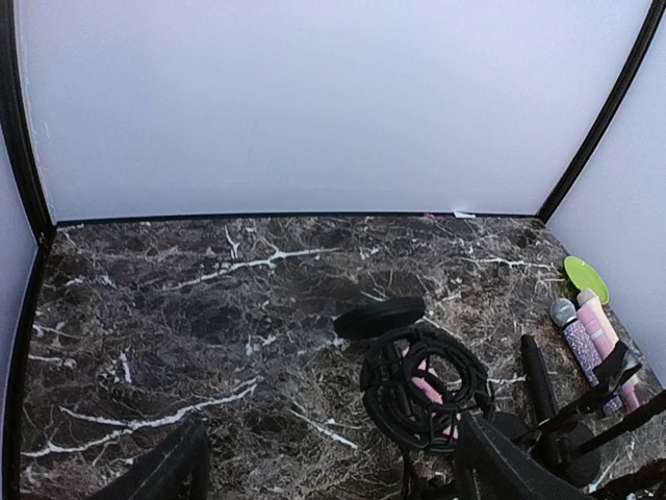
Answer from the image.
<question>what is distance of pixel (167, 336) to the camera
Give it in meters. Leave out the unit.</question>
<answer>0.390</answer>
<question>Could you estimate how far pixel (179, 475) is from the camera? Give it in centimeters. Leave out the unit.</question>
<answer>7.2</answer>
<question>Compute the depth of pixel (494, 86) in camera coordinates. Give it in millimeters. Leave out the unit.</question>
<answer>562</answer>
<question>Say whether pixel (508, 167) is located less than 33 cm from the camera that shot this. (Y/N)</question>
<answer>N</answer>
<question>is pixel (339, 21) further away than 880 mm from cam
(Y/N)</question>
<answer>N</answer>
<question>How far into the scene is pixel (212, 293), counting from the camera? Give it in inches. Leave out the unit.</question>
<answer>17.8</answer>
